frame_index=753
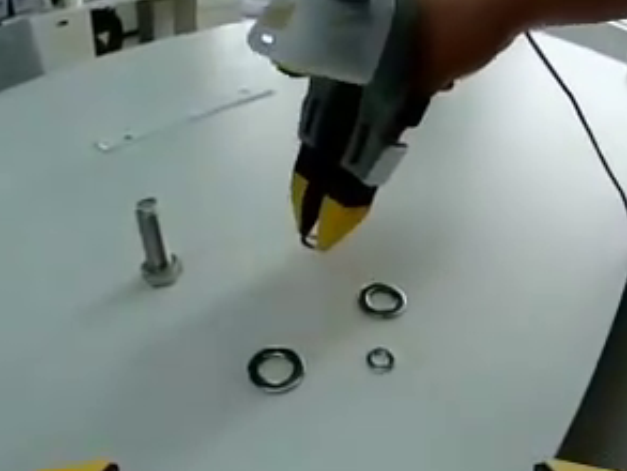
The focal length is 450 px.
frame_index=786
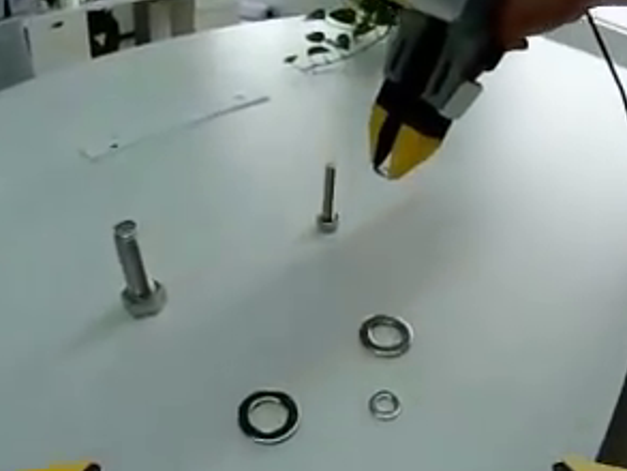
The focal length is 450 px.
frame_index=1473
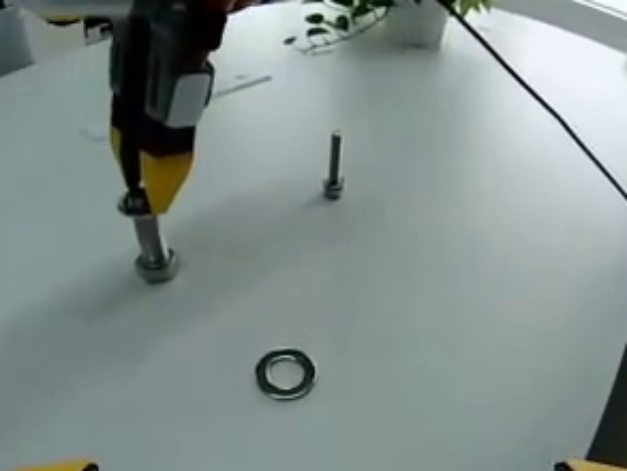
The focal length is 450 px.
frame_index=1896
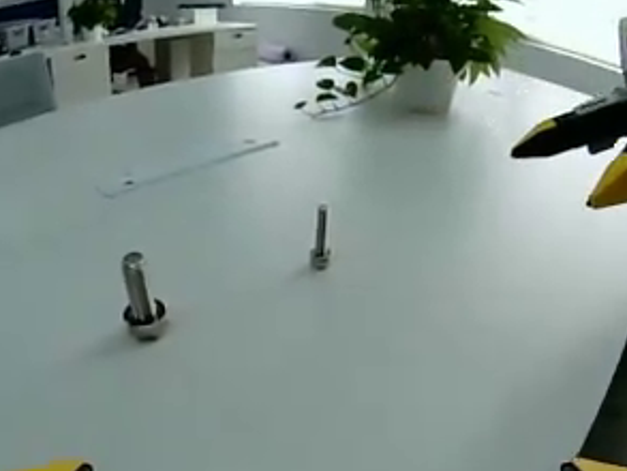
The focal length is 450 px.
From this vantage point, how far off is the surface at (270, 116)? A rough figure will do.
~0.86 m.

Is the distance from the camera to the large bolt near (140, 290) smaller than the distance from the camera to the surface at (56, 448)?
No.

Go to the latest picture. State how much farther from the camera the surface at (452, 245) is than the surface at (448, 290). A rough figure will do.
~0.07 m.

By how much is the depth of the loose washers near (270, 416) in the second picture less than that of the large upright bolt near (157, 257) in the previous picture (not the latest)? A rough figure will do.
0.06 m.

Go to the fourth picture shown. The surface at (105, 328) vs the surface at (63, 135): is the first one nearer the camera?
Yes.

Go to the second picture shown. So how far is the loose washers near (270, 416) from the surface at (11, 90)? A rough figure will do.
~0.97 m.

